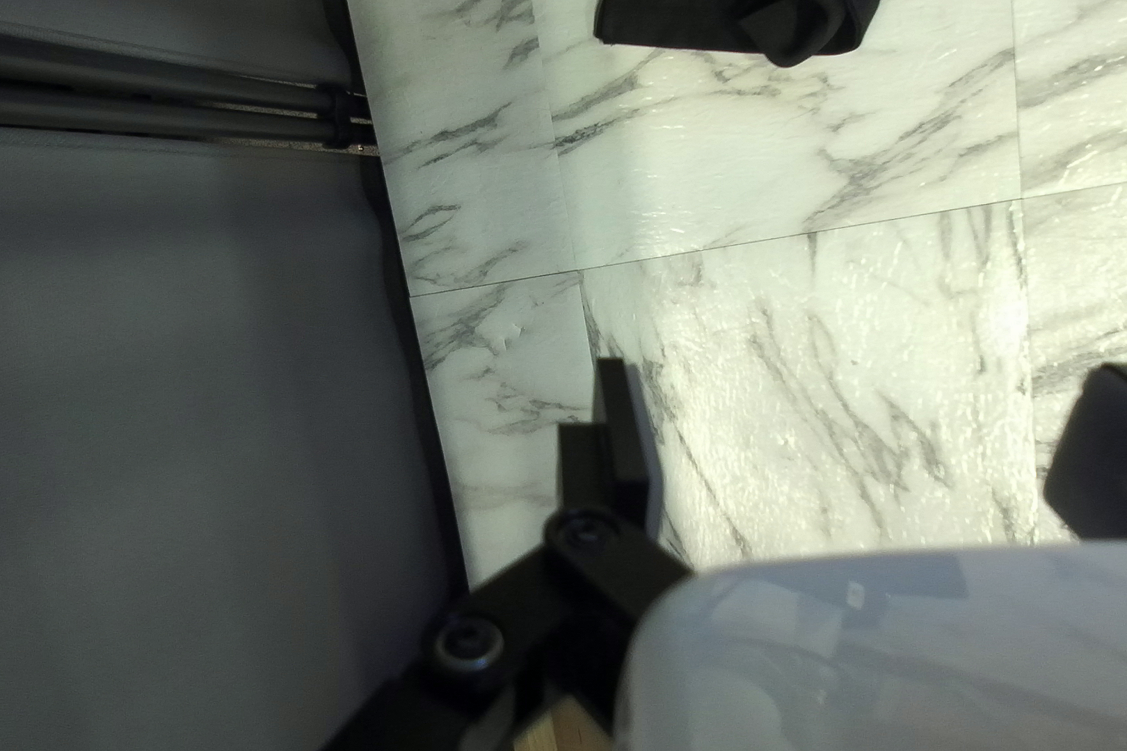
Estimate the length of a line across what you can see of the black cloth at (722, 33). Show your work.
True size ≈ 18.2 cm
Edge pixels: (595, 33), (864, 33)
Size in pixels = 864 - 595 = 269 px
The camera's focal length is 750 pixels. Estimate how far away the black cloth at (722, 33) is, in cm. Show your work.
Distance from the camera = focal length × true size / size in pixels = 750 × 18.2 / 269 = 50.7 cm
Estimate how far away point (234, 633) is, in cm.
48.5
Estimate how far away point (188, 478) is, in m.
0.46
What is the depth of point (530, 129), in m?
0.59
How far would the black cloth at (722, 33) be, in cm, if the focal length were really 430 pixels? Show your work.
Distance from the camera = focal length × true size / size in pixels = 430 × 18.2 / 269 = 29.1 cm
